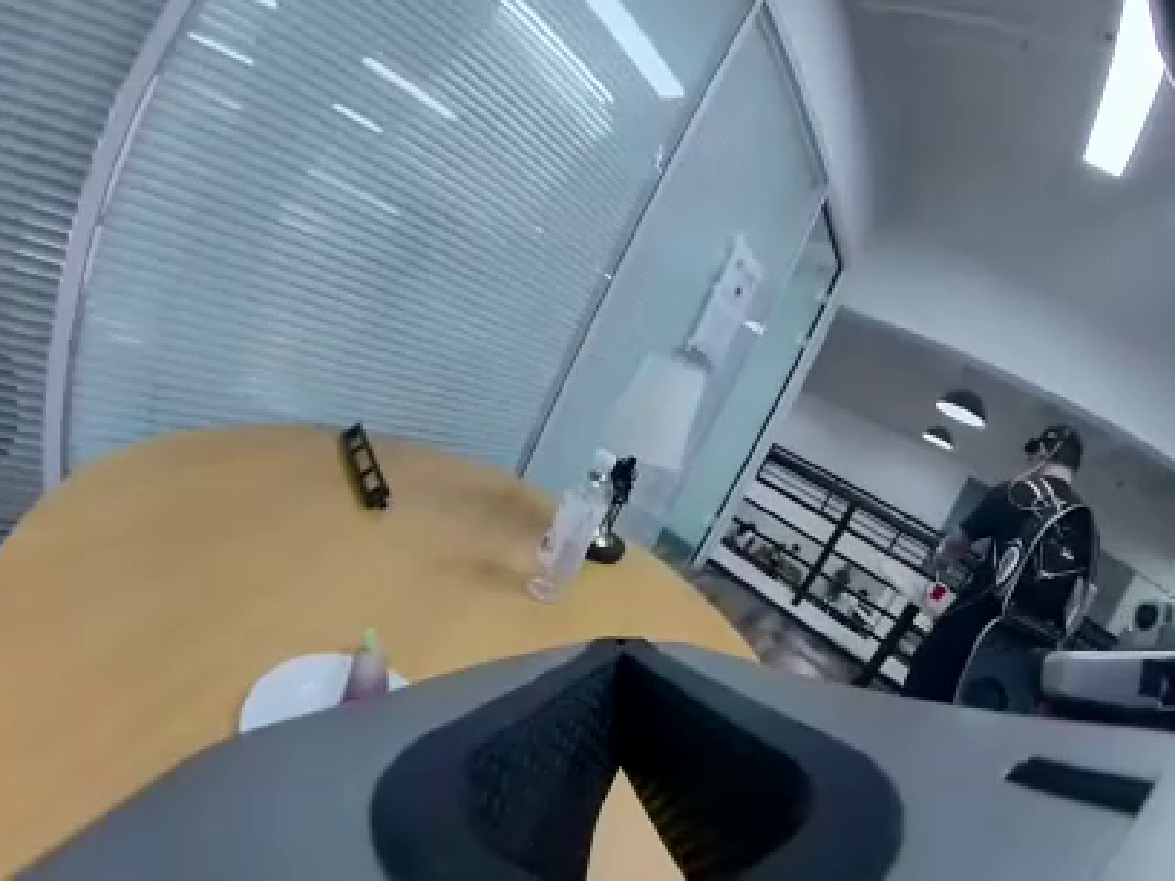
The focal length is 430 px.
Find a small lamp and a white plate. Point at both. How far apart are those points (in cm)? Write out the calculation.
Small lamp: pixel (649, 427), depth ≈ 73.5 cm
White plate: pixel (309, 683), depth ≈ 29.0 cm
Difference across the image ≈ 38.2 cm
Depth difference = 73.5 - 29.0 = 44.5 cm
Straight-line distance = √(difference across the image² + depth difference²) = √(38.2² + 44.5²) = 58.6 cm
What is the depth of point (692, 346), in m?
1.653
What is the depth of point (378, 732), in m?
0.060
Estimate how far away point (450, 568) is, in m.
0.560
